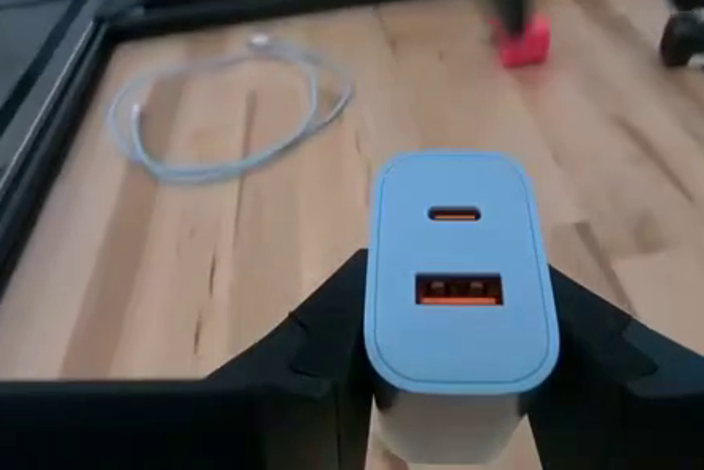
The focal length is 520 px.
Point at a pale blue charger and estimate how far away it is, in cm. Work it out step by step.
Pixel: (457, 271)
Edge pixels: (367, 307), (553, 307)
Apparent span = 553 − 367 = 186 px
Physical span ≈ 2.7 cm
Depth = focal length × physical span ÷ apparent span = 520 × 2.7 ÷ 186 = 7.5 cm
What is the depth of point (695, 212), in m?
0.321
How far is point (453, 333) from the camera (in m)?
0.073
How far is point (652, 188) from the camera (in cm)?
33.8
